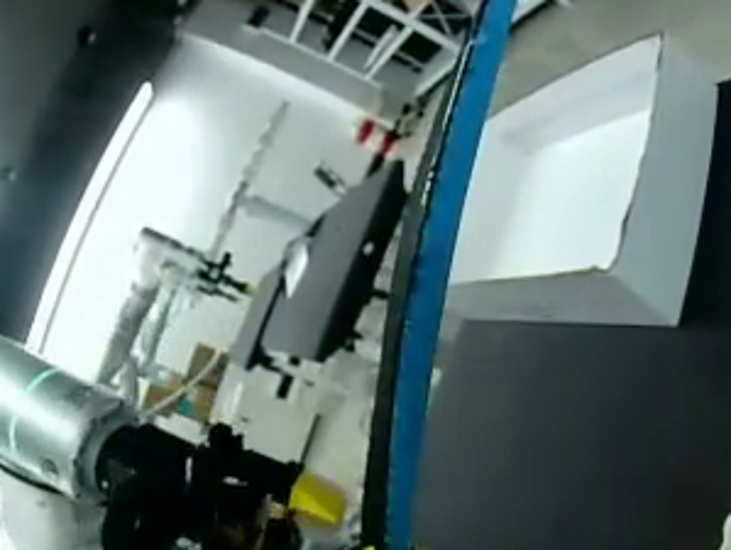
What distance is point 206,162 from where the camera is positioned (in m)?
4.596

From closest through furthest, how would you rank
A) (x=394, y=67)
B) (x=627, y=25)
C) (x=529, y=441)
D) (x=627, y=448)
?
(x=627, y=448) < (x=529, y=441) < (x=627, y=25) < (x=394, y=67)

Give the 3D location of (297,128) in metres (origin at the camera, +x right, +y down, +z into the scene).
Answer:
(-0.669, -1.443, 4.900)

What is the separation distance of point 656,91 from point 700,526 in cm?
37.8

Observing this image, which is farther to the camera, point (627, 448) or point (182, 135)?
point (182, 135)

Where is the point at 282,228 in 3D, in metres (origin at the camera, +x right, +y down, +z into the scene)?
(-0.736, -0.424, 4.571)

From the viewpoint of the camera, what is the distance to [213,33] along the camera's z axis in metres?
4.515

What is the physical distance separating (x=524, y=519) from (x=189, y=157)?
467.1 centimetres

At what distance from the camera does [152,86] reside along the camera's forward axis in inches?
174.89

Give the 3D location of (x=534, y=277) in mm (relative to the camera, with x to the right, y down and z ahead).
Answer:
(156, -1, 466)

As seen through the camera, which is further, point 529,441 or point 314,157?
point 314,157

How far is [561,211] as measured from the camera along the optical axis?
644 mm

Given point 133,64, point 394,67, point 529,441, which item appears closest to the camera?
point 529,441

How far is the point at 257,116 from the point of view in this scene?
4758 mm

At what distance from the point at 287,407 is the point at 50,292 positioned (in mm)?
2421

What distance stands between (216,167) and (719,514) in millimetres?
4792

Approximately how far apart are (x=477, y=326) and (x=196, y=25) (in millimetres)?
4881

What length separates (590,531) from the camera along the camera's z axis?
0.376 m

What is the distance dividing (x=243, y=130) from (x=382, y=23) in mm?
1622

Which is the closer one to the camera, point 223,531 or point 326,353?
point 223,531

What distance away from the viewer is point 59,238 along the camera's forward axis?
407.0cm

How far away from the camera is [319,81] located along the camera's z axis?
4818 mm

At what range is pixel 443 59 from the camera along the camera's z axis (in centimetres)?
445.4
